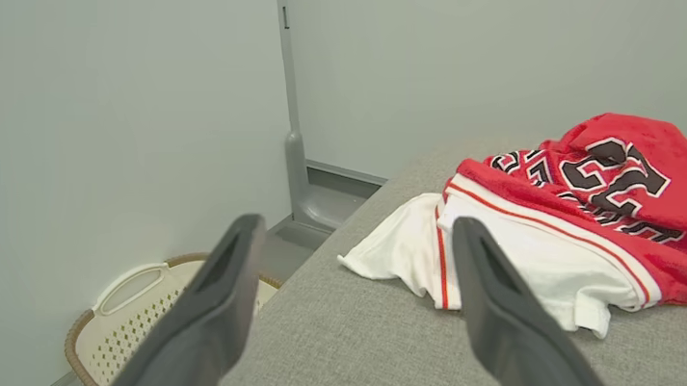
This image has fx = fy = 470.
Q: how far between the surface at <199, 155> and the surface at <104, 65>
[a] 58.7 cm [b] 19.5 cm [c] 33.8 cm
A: b
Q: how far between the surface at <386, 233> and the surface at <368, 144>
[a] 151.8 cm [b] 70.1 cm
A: b
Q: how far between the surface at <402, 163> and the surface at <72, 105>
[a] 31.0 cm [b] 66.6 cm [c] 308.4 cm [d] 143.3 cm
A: b
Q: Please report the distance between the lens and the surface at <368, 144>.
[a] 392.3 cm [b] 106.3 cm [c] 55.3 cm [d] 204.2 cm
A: b
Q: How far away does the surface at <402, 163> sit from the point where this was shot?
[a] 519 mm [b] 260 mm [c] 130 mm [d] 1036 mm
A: d
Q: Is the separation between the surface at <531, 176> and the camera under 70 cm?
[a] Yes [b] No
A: a
